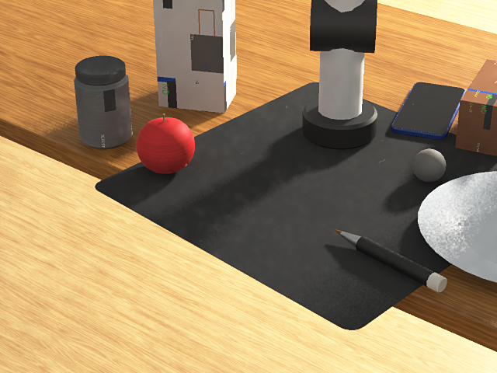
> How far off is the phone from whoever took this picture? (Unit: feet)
Looks like 5 ft.
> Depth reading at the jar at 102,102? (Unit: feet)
4 ft.
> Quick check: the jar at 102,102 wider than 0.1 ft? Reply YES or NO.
YES
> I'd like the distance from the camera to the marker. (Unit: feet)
It's roughly 4 ft from the lens.
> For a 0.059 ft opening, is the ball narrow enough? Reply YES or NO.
NO
